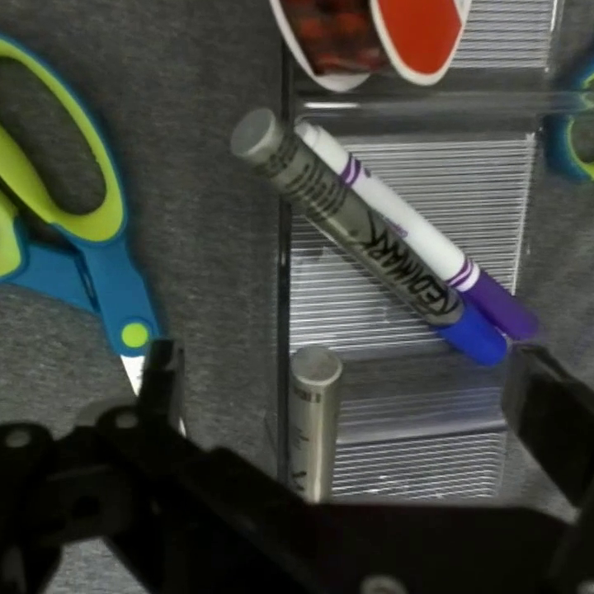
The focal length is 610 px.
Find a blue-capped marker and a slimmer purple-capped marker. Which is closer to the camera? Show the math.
Blue-capped marker: pixel (268, 145), depth ≈ 14.6 cm
Slimmer purple-capped marker: pixel (452, 265), depth ≈ 22.3 cm
Compare the depths: 14.6 < 22.3
Answer: blue-capped marker
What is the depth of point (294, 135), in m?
0.15
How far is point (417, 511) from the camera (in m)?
0.10
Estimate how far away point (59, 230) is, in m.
0.21
